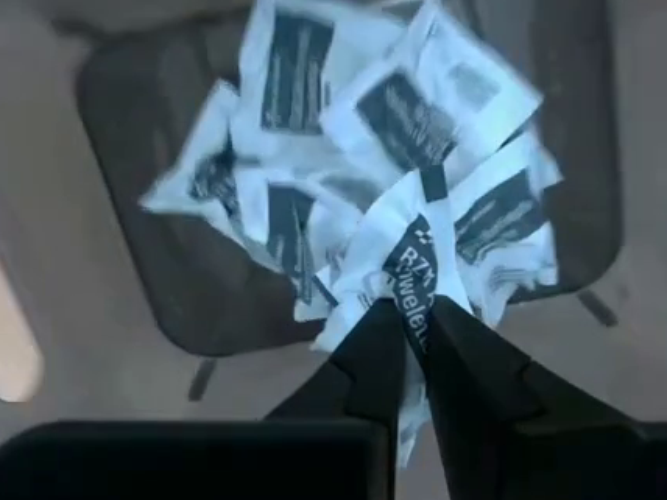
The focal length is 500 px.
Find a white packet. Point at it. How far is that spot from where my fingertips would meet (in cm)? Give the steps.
Where the fingertips would meet: at (409, 316), depth ≈ 10.9 cm
White packet: at (438, 102), depth ≈ 14.8 cm
Forward = object depth - fingertip depth = 14.8 - 10.9 = 3.9 cm
Right of the fingertips ≈ 1.2 cm
Down from the fingertips ≈ -5.6 cm
Straight-line distance = sqrt(forward^2 + right^2 + down^2) = sqrt(3.9^2 + 1.2^2 + (-5.6)^2) = 6.9 cm
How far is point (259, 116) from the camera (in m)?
0.151
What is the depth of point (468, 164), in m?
0.154
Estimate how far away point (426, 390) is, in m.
0.098
